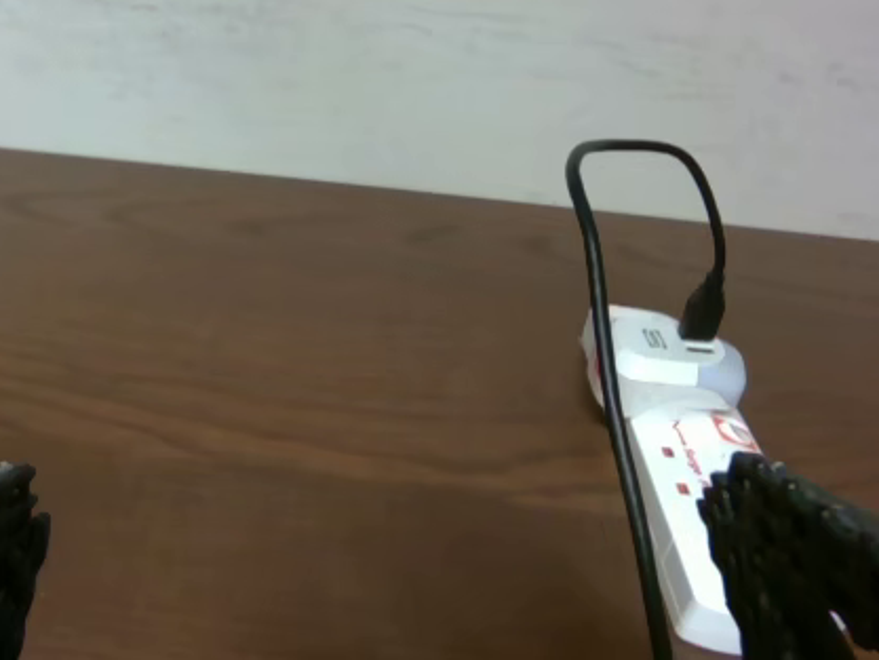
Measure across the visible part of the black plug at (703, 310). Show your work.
Physical span: about 3.6 cm
Edges: (694, 340), (716, 272)
Span in the image = sqrt((716 - 694)^2 + (340 - 272)^2) = 71 px
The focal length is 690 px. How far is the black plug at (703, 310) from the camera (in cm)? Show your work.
Depth = focal length * physical span / span in the image = 690 * 3.6 / 71 = 35.0 cm
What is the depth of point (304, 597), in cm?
26.1
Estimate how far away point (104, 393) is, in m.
0.35
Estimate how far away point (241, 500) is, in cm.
30.0
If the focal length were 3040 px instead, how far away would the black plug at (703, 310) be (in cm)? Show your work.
Depth = focal length * physical span / span in the image = 3040 * 3.6 / 71 = 154.1 cm
